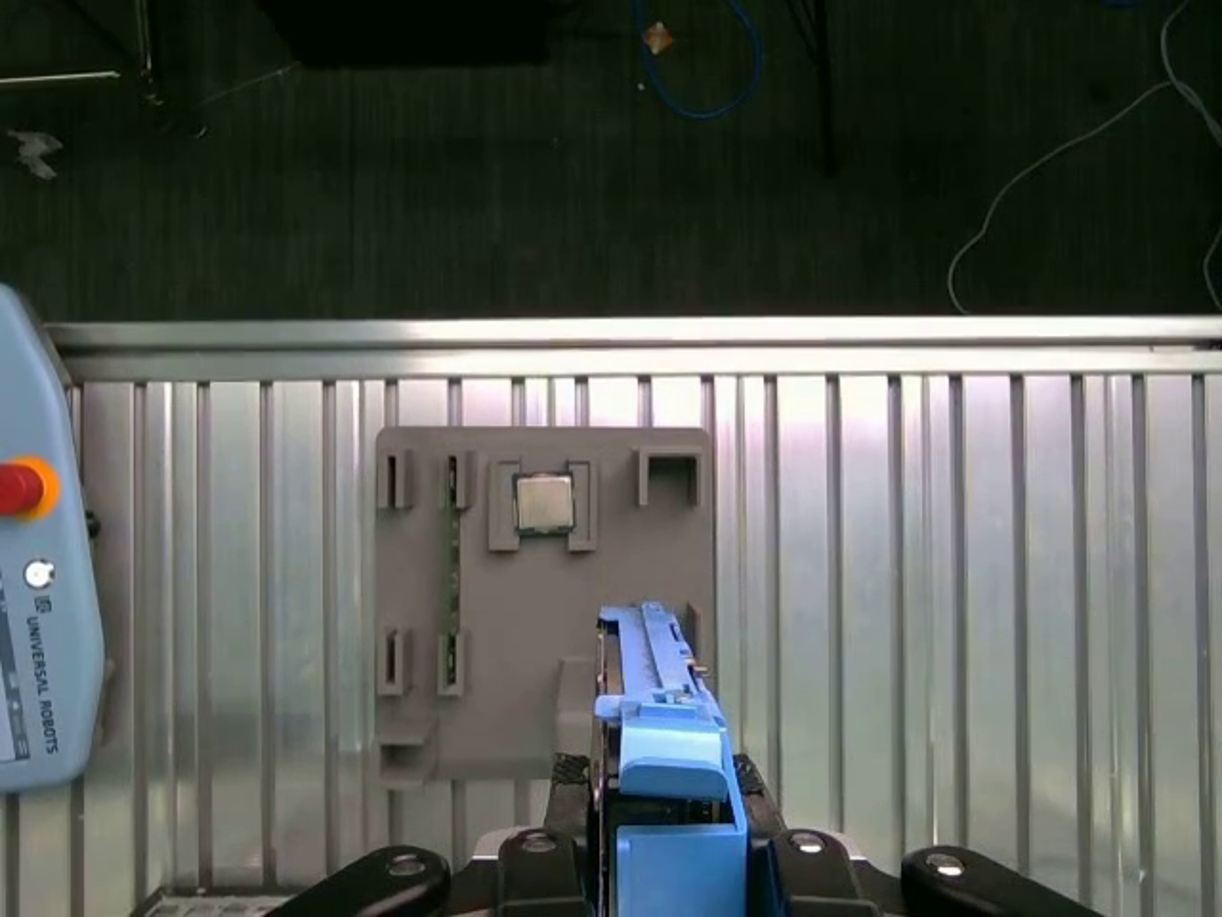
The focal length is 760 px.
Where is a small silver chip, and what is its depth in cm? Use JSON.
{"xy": [541, 495], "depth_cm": 45.4}
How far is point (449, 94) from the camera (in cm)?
129.0
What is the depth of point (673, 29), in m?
1.303
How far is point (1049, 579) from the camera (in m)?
0.479
